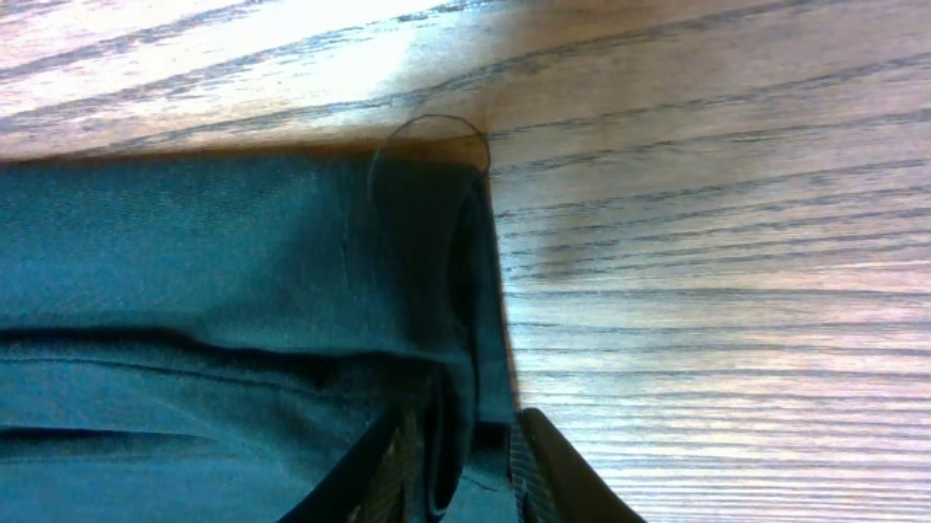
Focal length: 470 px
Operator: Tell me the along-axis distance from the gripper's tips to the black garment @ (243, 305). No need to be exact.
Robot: 0.03 m
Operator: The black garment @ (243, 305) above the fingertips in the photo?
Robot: yes
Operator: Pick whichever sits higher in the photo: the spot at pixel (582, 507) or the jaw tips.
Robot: the jaw tips
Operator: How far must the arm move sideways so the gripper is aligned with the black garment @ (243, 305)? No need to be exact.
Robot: left: 0.05 m
